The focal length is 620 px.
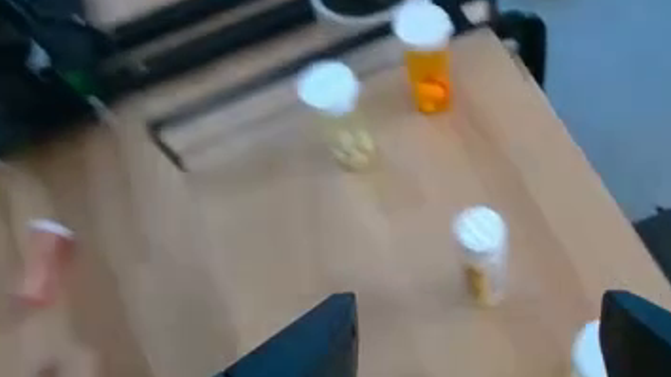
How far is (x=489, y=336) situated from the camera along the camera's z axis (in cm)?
27.5

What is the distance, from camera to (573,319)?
269 mm

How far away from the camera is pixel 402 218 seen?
313mm

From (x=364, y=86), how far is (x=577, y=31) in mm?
1409

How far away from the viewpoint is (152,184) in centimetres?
54.5

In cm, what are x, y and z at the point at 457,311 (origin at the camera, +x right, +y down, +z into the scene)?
(5.8, 5.8, 28.4)

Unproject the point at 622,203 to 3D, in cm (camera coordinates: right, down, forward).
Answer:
(64.8, 3.3, 130.8)

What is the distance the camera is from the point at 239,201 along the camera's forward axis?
13.43 inches

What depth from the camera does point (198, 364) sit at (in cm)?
46.0

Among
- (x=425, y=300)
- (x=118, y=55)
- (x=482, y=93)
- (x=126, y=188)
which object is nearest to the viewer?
(x=425, y=300)

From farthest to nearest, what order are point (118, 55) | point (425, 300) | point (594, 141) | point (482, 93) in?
point (594, 141) > point (118, 55) > point (482, 93) > point (425, 300)

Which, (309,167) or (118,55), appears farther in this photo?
(118,55)

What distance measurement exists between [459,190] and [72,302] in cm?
34.2

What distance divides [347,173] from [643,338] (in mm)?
255

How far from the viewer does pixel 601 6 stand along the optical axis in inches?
62.53

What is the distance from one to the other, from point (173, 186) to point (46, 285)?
0.12 metres

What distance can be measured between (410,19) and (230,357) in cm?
28.1

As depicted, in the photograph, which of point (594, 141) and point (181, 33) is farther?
point (594, 141)

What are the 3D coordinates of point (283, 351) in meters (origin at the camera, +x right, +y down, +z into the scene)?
(-0.007, 0.021, 0.081)

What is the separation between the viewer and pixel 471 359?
0.893ft

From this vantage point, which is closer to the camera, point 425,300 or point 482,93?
point 425,300

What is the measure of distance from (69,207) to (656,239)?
2.255ft

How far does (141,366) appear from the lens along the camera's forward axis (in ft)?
1.54
